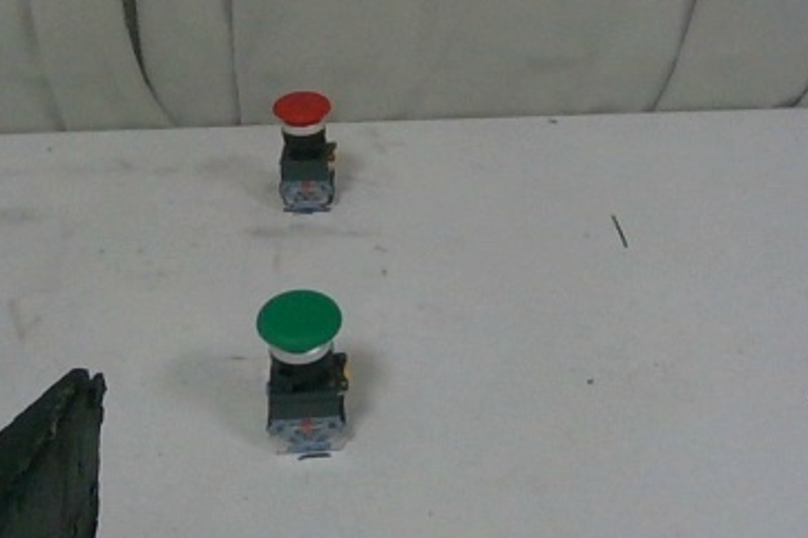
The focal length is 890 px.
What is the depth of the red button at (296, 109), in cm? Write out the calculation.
Real size ≈ 3.6 cm
Edge pixels: (273, 109), (329, 109)
Size in the image = 329 - 273 = 56 px
Depth = focal length · real size / size in the image = 890 · 3.6 / 56 = 57.2 cm
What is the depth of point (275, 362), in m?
0.396
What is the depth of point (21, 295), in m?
0.536
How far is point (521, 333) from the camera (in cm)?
49.3
